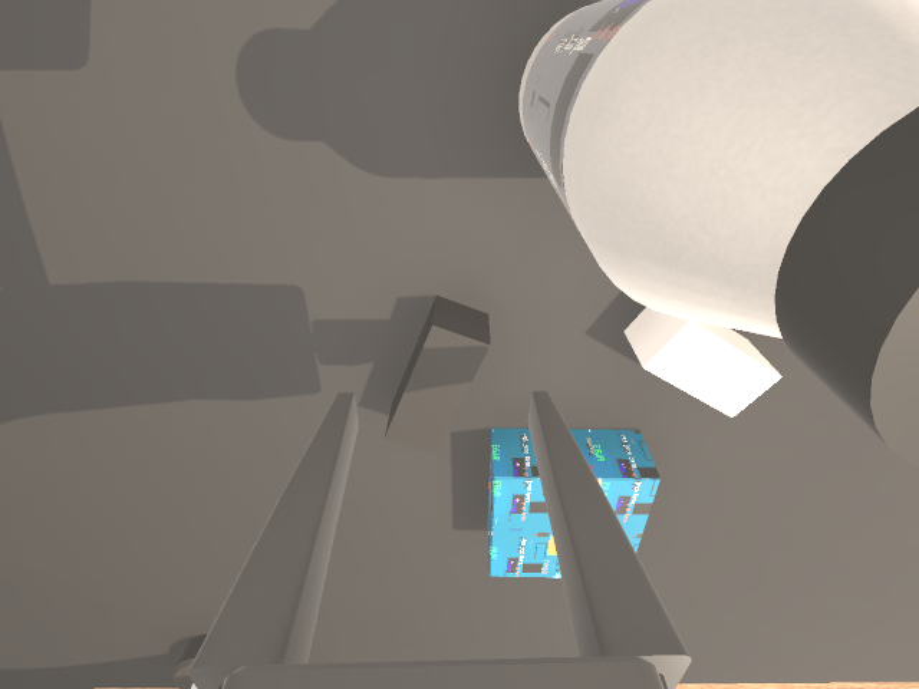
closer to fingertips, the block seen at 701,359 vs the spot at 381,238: the spot at 381,238
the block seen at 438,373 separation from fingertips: 1.3 inches
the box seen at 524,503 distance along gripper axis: 0.8 inches
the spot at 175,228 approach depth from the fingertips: 2.5 inches
